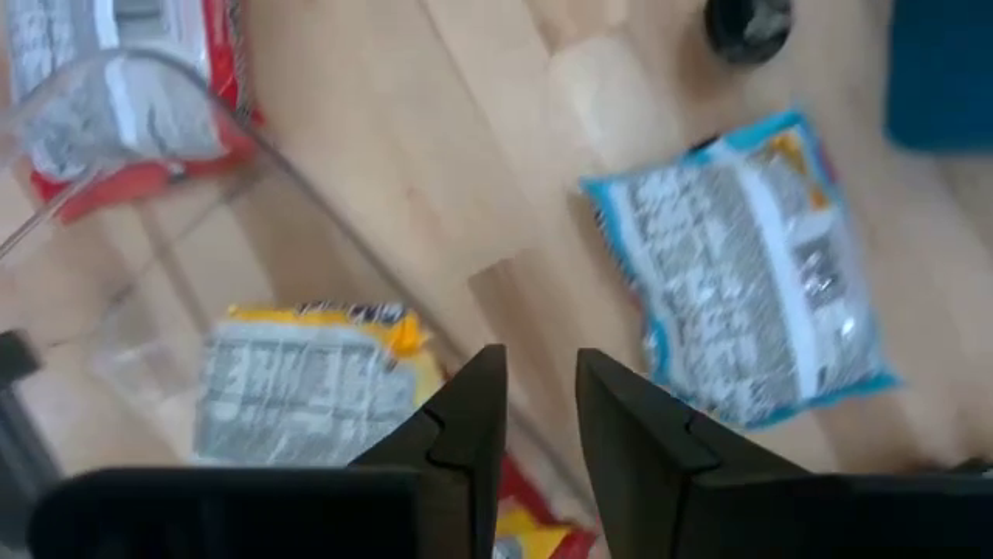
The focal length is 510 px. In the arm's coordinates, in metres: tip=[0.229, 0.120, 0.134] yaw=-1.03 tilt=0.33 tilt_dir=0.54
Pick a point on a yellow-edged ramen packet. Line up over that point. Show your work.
Yellow-edged ramen packet: at (303, 381)
Spot straight below the gripper: (516, 309)
Offset right in the image ≈ -0.079 m
Offset up in the image ≈ -0.019 m
Image right, in the arm's axes = (cos(yaw), sin(yaw)) = (cos(-1.03), sin(-1.03)) = (0.515, -0.857)
Image up, in the arm's axes = (-sin(yaw), cos(yaw)) = (0.857, 0.515)
Move = offset right × image right + offset up × image up = -0.079 × (0.515, -0.857) + (-0.019) × (0.857, 0.515) = (-0.057, 0.058) m
Goal = tip + move = (0.229, 0.120) + (-0.057, 0.058) = (0.172, 0.178) m
Length of the move = √((-0.057)² + 0.058²) = 0.081 m
Lined up to begin with (within 0.02 m)? 0.081 ≥ 0.02, so no
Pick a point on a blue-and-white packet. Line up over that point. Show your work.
Blue-and-white packet: at (745, 288)
Spot straight below the gripper: (516, 309)
Offset right in the image ≈ 0.096 m
Offset up in the image ≈ 0.015 m
Image right, in the arm's axes = (cos(yaw), sin(yaw)) = (cos(-1.03), sin(-1.03)) = (0.515, -0.857)
Image up, in the arm's axes = (-sin(yaw), cos(yaw)) = (0.857, 0.515)
Move = offset right × image right + offset up × image up = 0.096 × (0.515, -0.857) + 0.015 × (0.857, 0.515) = (0.062, -0.075) m
Goal = tip + move = (0.229, 0.120) + (0.062, -0.075) = (0.291, 0.045) m
Length of the move = √(0.062² + (-0.075)²) = 0.097 m
Lined up to begin with (within 0.02 m)? 0.097 ≥ 0.02, so no
